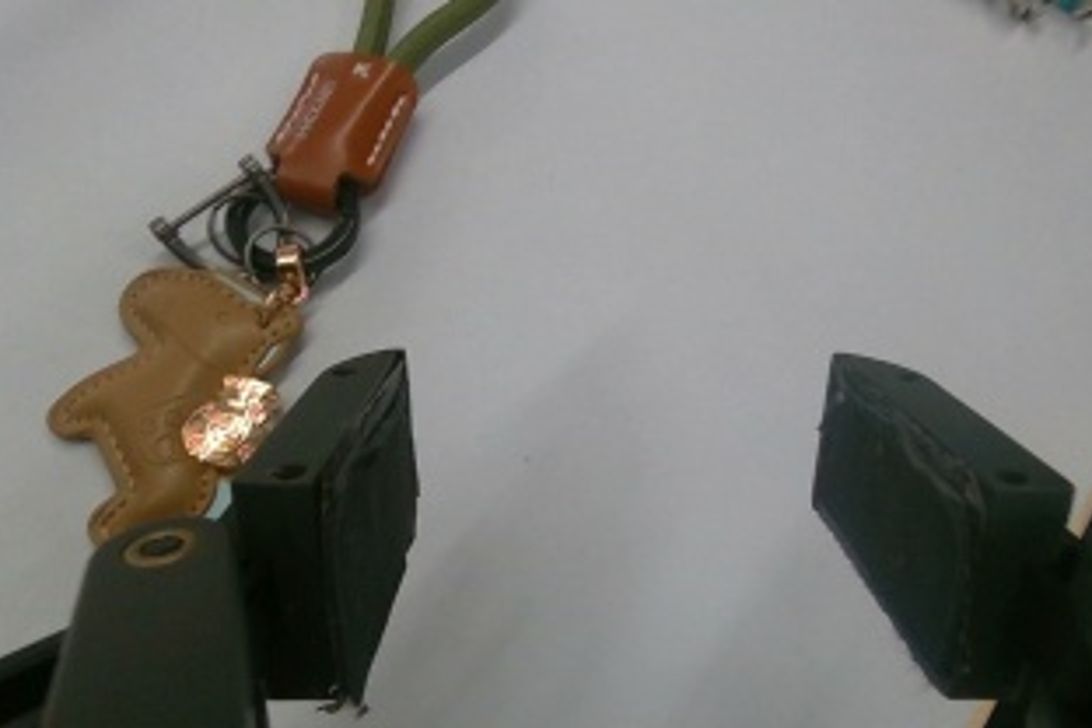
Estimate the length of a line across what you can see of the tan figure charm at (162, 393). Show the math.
Physical span: about 5.2 cm
Edge pixels: (91, 530), (221, 282)
Span in pixels = sqrt((221 - 91)^2 + (530 - 282)^2) = 280 px
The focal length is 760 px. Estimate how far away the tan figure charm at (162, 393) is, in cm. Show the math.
Depth = focal length * physical span / span in pixels = 760 * 5.2 / 280 = 14.1 cm
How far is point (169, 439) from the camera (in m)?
0.138
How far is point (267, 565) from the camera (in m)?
0.076
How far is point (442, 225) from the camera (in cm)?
17.1
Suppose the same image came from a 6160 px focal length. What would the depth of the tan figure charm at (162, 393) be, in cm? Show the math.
Depth = focal length * physical span / span in pixels = 6160 * 5.2 / 280 = 114.4 cm
